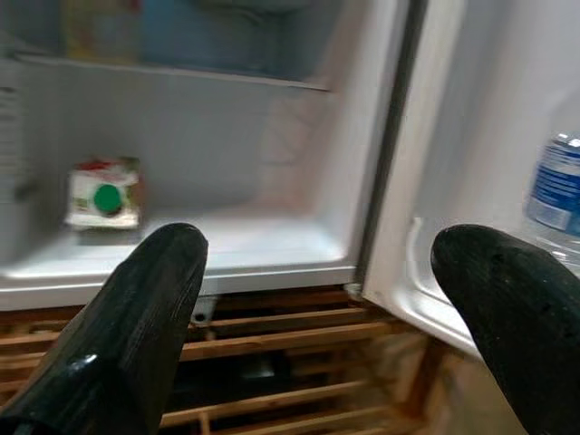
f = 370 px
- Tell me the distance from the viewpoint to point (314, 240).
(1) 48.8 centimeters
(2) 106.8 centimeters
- (1)
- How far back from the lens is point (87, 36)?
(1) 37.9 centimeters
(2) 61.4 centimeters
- (1)
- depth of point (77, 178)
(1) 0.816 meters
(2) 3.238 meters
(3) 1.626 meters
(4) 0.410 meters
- (4)
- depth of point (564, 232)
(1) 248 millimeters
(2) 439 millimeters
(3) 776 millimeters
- (1)
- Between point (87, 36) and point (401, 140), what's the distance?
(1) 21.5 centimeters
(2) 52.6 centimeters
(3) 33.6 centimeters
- (3)
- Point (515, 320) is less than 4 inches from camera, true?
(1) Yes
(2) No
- (1)
